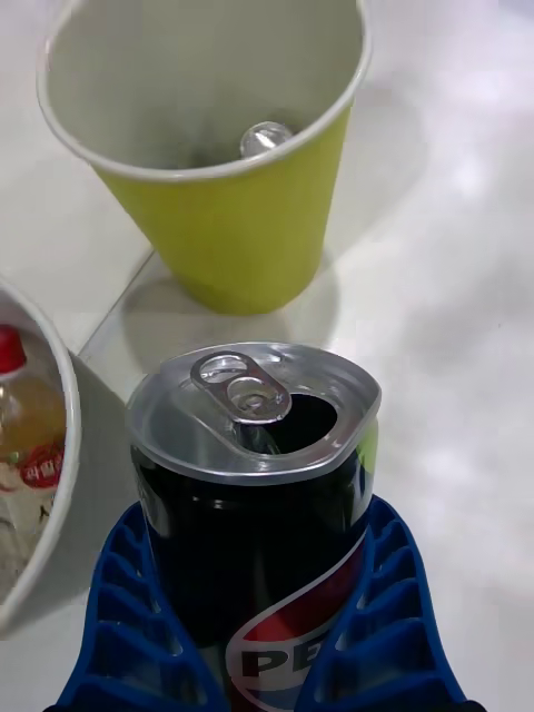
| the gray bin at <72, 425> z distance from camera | 7.4 inches |
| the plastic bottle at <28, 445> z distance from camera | 10.9 inches |
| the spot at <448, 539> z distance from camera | 14.3 inches |
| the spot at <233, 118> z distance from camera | 16.1 inches |
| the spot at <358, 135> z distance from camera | 20.4 inches |
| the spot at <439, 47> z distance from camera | 22.0 inches |
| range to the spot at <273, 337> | 17.3 inches |
